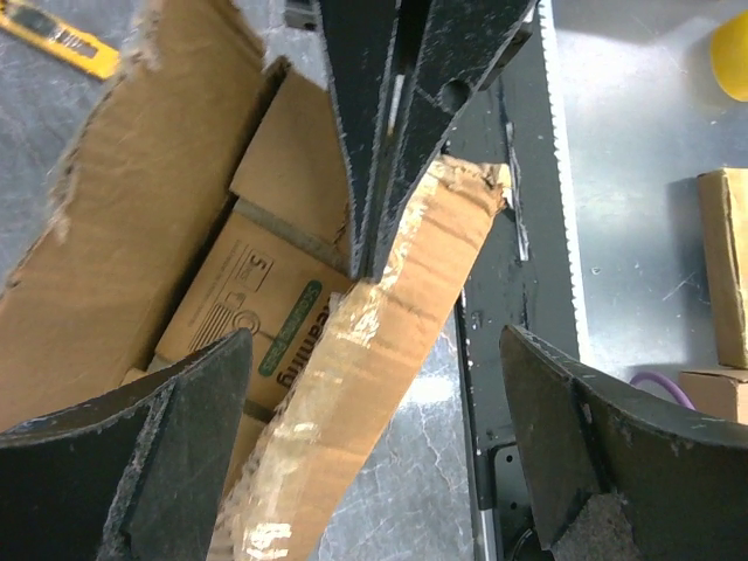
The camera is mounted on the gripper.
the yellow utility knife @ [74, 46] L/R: left
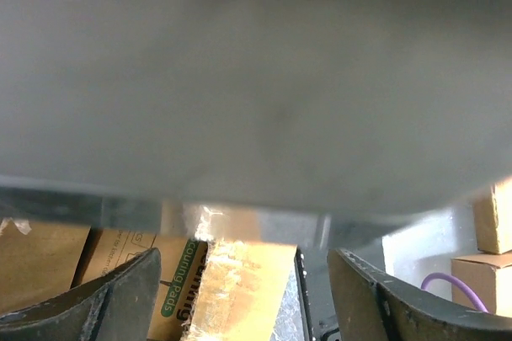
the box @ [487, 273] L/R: right
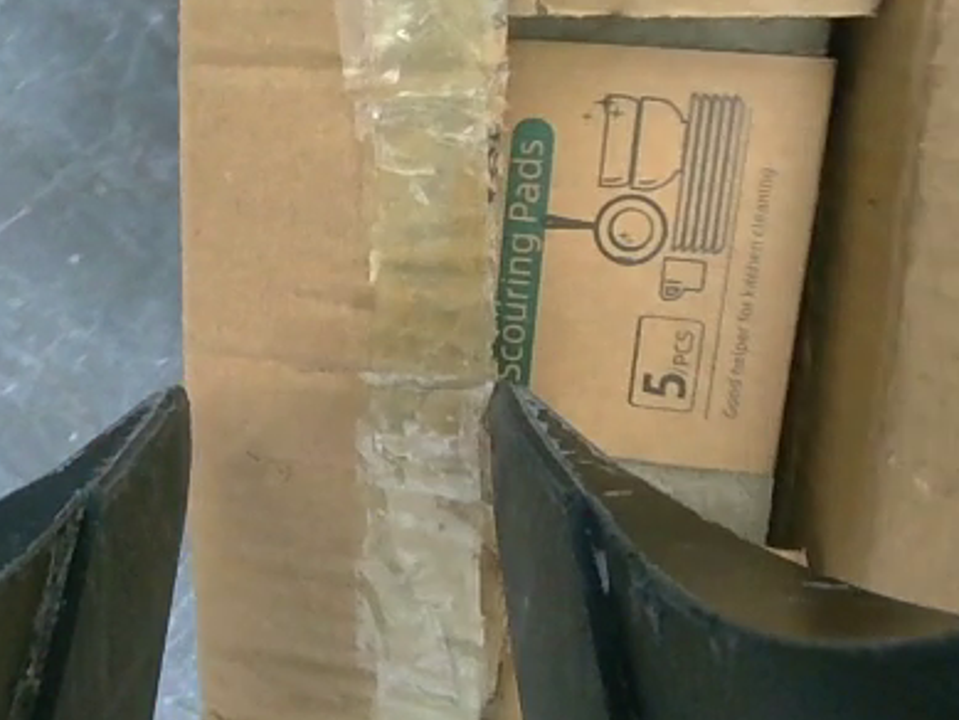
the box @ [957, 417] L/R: right
